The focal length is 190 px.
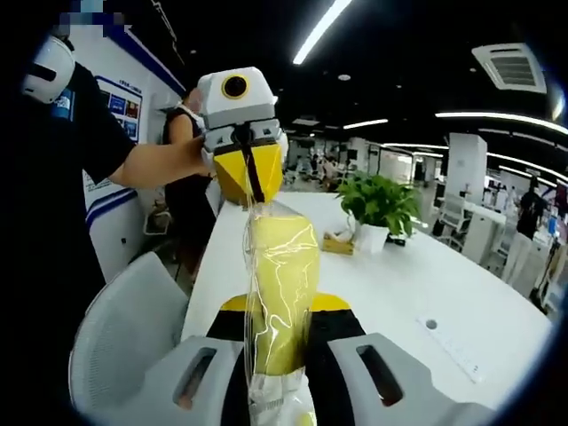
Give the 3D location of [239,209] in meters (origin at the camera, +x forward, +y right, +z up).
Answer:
(1.226, -0.306, 0.005)

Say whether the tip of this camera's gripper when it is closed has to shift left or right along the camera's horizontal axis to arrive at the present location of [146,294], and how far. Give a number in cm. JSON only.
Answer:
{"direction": "left", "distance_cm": 30.4}

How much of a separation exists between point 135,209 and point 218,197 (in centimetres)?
126.8

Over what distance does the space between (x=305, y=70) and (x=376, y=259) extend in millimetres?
3441

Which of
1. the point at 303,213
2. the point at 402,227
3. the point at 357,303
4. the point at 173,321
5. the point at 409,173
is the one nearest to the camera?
the point at 173,321

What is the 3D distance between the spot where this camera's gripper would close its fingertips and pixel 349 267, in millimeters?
551

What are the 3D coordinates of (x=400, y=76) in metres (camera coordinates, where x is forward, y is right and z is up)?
(2.181, 2.014, 2.319)

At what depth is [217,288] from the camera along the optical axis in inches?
18.66

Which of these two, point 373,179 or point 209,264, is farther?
point 373,179

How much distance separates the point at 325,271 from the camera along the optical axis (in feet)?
1.947

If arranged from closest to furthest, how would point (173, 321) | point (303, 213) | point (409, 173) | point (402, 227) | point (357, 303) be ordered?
point (173, 321) < point (357, 303) < point (402, 227) < point (303, 213) < point (409, 173)

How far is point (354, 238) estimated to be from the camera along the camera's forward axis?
73.2cm

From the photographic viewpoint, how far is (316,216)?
3.709 ft

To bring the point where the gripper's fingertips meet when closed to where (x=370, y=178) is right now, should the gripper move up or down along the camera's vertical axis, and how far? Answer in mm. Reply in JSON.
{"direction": "up", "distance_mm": 173}

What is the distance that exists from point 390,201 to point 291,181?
512.4 centimetres

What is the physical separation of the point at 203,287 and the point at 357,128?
6.066 m

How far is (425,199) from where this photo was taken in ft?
13.445

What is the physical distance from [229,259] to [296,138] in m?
5.612

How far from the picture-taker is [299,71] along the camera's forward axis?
278.3 centimetres

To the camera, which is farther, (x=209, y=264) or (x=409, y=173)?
(x=409, y=173)

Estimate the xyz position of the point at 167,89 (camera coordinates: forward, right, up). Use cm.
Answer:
(196.0, -176.2, 180.5)

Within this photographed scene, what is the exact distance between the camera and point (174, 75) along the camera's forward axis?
1969 mm

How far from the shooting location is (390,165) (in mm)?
4900

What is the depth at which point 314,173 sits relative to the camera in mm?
5775

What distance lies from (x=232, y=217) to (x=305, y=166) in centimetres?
501.2

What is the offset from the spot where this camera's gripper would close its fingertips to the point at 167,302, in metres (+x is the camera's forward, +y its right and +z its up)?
(0.209, -0.287, -0.162)
